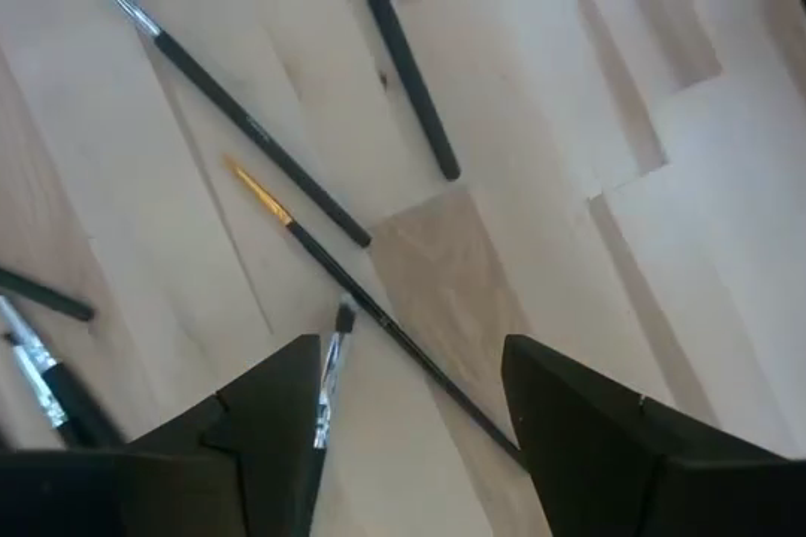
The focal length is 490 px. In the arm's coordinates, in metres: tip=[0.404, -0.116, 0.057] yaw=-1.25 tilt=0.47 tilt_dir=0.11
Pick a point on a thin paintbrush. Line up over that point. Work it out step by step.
Thin paintbrush: pixel (273, 206)
Going straight down, the gripper lands at: (386, 346)
Error right in the picture ≈ -0.041 m
Error up in the picture ≈ 0.051 m
Picture right, in the arm's axes = (cos(yaw), sin(yaw)) = (cos(-1.25), sin(-1.25)) = (0.315, -0.949)
Picture up, in the arm's axes = (-sin(yaw), cos(yaw)) = (0.949, 0.315)
Move = error right * picture right + error up * picture up = -0.041 * (0.315, -0.949) + 0.051 * (0.949, 0.315) = (0.035, 0.055) m
New position = tip + move = (0.404, -0.116) + (0.035, 0.055) = (0.439, -0.061) m
Distance to move = sqrt(0.035^2 + 0.055^2) = 0.065 m
Lined up to begin with (within 0.02 m)? 0.065 >= 0.02, so no
